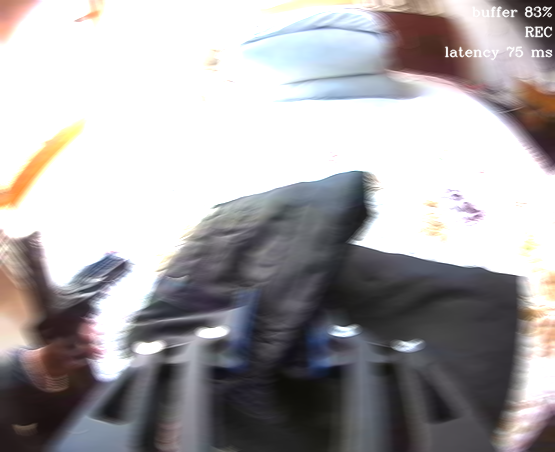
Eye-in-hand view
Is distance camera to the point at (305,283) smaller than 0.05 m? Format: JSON {"estimate": false}
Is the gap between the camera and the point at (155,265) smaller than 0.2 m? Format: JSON {"estimate": false}
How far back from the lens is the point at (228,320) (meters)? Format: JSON {"estimate_m": 0.09}
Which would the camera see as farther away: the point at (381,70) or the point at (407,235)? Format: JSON {"estimate": "point at (381,70)"}
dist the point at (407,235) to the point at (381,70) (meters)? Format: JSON {"estimate_m": 0.78}
